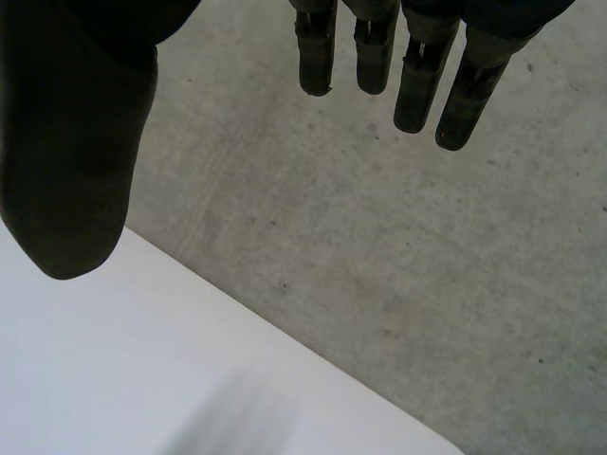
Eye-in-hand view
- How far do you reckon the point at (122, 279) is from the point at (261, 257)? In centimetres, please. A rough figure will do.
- 24 centimetres
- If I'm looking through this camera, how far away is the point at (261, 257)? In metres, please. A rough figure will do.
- 0.70 metres
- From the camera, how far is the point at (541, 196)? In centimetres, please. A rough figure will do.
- 58 centimetres
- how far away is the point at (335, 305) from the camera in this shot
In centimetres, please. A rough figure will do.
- 68 centimetres
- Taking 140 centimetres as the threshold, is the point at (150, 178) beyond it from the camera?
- no
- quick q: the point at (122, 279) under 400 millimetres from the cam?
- no
